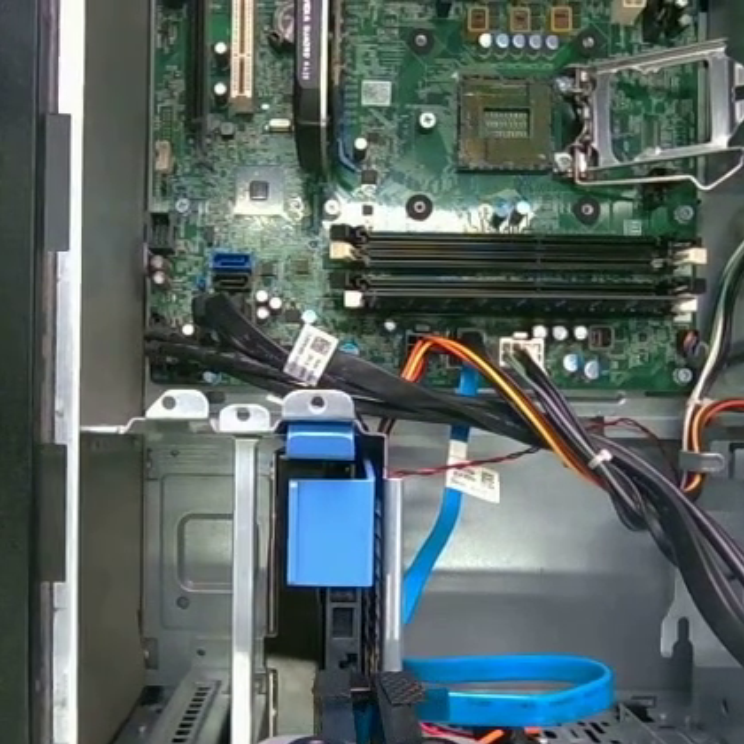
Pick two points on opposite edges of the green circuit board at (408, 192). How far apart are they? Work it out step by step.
Real size ≈ 24.3 cm
Endpoints: (153, 187), (697, 198)
Size in pixels = √((697 − 153)² + (198 − 187)²) = 544 px
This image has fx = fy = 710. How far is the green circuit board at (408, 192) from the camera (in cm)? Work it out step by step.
Depth = focal length × real size / size in pixels = 710 × 24.3 / 544 = 31.7 cm
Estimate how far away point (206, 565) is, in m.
0.33
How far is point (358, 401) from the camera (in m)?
0.25
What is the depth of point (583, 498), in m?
0.33
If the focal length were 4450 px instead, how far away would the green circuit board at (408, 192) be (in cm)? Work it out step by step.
Depth = focal length × real size / size in pixels = 4450 × 24.3 / 544 = 198.8 cm
